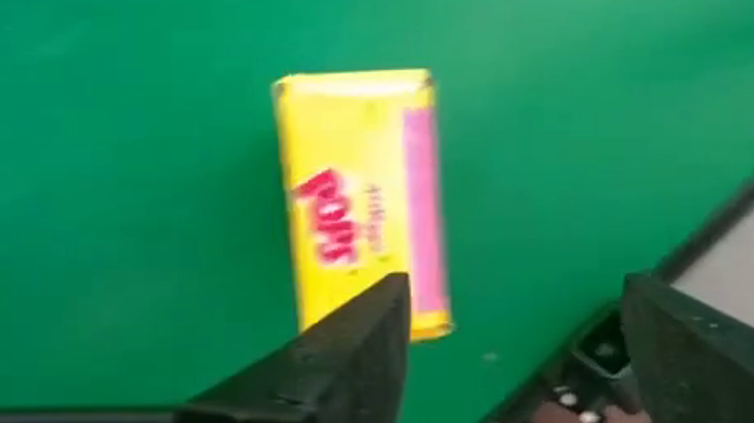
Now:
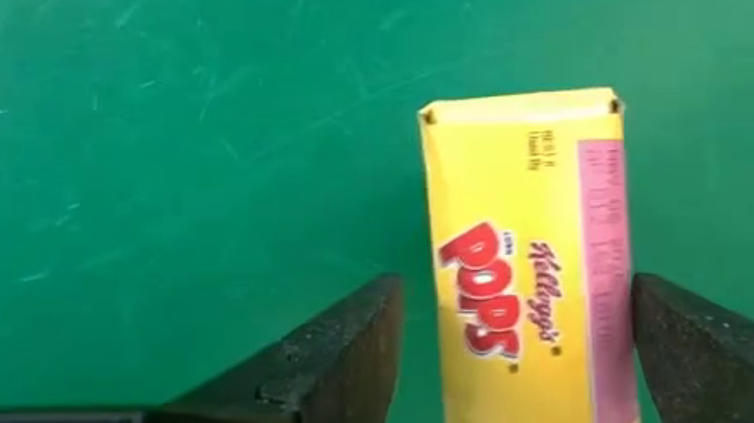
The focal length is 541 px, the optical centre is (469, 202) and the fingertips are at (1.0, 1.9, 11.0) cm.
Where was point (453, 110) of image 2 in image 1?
[303, 83]
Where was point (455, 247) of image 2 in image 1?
[306, 187]
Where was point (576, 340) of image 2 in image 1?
[400, 250]
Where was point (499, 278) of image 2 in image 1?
[340, 209]
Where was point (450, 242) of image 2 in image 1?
[302, 184]
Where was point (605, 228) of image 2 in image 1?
[420, 171]
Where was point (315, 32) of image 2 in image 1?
out of view
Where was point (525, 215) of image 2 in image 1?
[360, 162]
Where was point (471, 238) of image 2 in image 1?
[319, 181]
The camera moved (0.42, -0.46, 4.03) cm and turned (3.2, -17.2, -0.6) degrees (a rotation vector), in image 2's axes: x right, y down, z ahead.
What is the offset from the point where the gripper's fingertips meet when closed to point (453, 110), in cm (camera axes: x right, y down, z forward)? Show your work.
In image 1: (303, 83)
Lens distortion: small
With the camera's turn undone = (303, 83) rotated by (-3.2, 17.2, 0.6) degrees = (472, 118)
Shift in x = 472 - 453 = 19 px
Pixels from centre = 472 - 469 = 3 px
Depth = (focal length * move right - pixels from centre * move ahead) / shift = (541 * 0.42 - 3 * 4.03) / 19 = (227.22 - 12.09) / 19 = 215.13 / 19 = 11.3 cm
Right of the camera = (x - centre x) * depth / focal length = (453 - 469) * 11.3 / 541 = -0.3 cm
Down from the camera = (y - centre y) * depth / focal length = (110 - 202) * 11.3 / 541 = -1.9 cm
Offset = (right, down, depth) - fingertips = (-0.3, -1.9, 11.3) - (1.0, 1.9, 11.0) = (-1.3, -3.8, 0.3) cm
Is that point where the fingertips would close? no
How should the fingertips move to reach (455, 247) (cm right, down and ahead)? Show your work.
In image 1: (306, 187)
Lens distortion: small
With the camera's turn undone = (306, 187) rotated by (-3.2, 17.2, 0.6) degrees = (473, 217)
Shift in y = 217 - 247 = -30 px
Pixels from centre = 217 - 202 = 15 px
Depth = (focal length * move down - pixels from centre * move ahead) / shift = (541 * (-0.46) - 15 * 4.03) / (-30) = (-248.86 - 60.45) / (-30) = -309.31 / (-30) = 10.3 cm
Right of the camera = (x - centre x) * depth / focal length = (455 - 469) * 10.3 / 541 = -0.3 cm
Down from the camera = (y - centre y) * depth / focal length = (247 - 202) * 10.3 / 541 = 0.9 cm
Offset = (right, down, depth) - fingertips = (-0.3, 0.9, 10.3) - (1.0, 1.9, 11.0) = (-1.3, -1.0, -0.7) cm
Is that point where the fingertips would close? maybe
